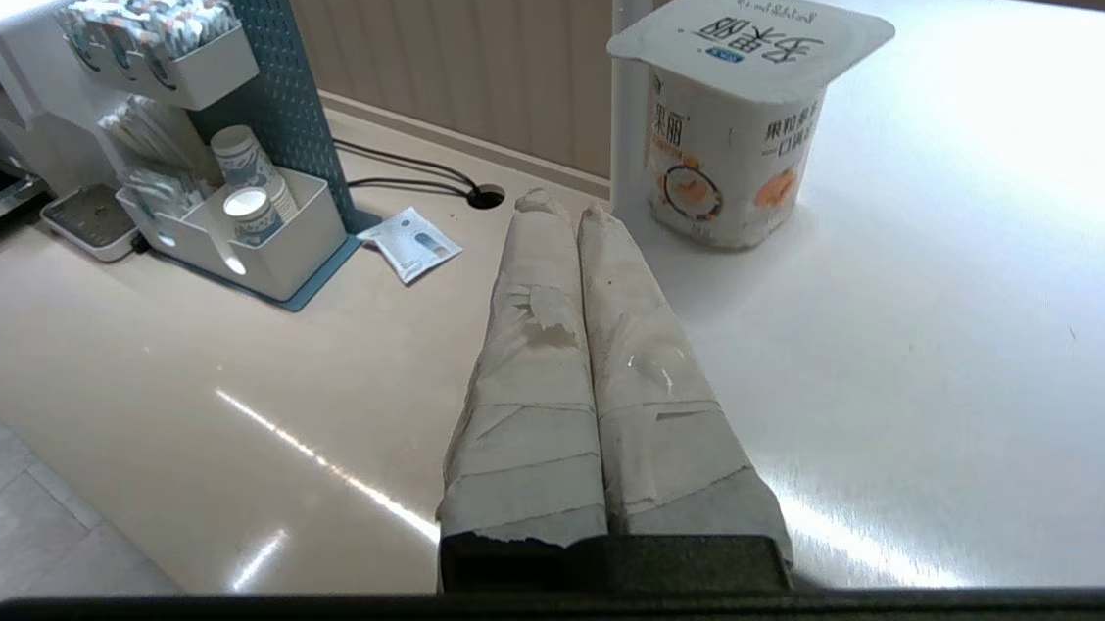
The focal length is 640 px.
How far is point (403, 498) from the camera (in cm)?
65.2
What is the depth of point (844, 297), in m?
0.19
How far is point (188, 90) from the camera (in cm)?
70.6
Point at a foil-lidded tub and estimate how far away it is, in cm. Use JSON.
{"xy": [737, 112], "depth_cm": 17.2}
